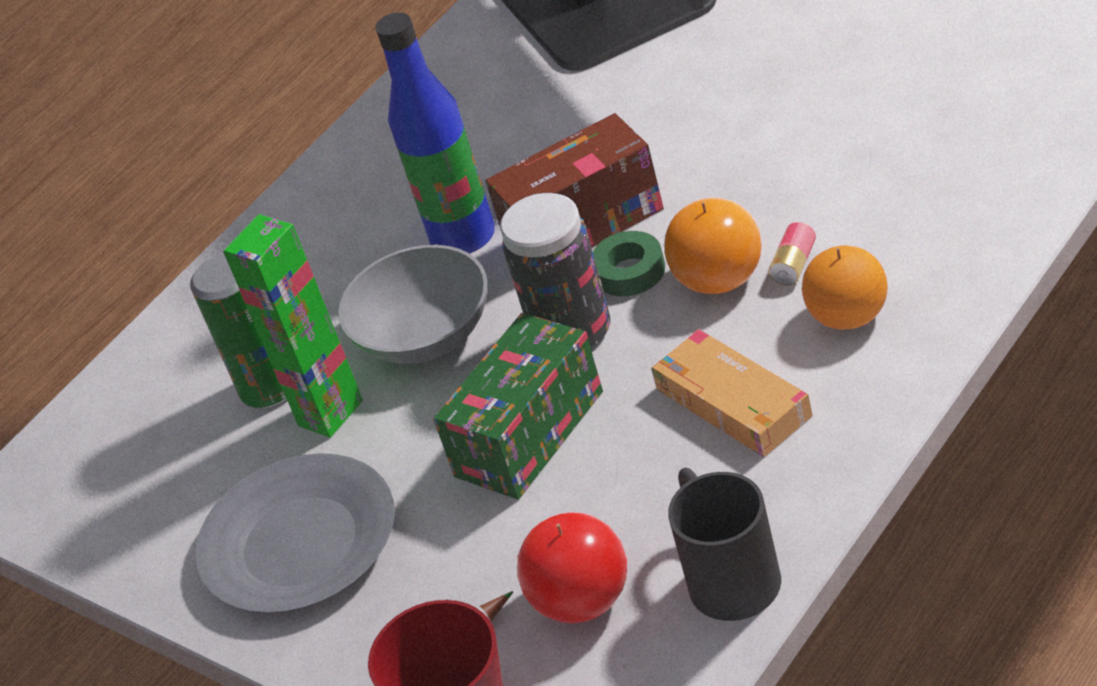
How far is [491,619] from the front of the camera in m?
1.61

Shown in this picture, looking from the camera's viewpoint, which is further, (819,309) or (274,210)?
(274,210)

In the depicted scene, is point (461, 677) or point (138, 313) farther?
point (138, 313)

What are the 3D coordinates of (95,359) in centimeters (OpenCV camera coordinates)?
(-39.8, 1.5, 193.6)

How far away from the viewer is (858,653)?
234.9cm

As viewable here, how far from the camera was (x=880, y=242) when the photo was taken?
5.977 feet

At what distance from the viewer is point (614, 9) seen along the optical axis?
83.64 inches

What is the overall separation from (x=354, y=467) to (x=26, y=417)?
1293 millimetres

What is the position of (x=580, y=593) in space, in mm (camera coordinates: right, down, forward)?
(23, 177, 1556)

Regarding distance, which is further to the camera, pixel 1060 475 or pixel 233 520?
pixel 1060 475

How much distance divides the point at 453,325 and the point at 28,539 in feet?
1.28

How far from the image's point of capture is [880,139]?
1915mm

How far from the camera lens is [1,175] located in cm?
333.3

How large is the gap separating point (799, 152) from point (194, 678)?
1.03 m

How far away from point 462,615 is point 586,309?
0.34m

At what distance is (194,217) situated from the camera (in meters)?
3.15

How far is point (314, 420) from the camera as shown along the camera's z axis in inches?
70.59
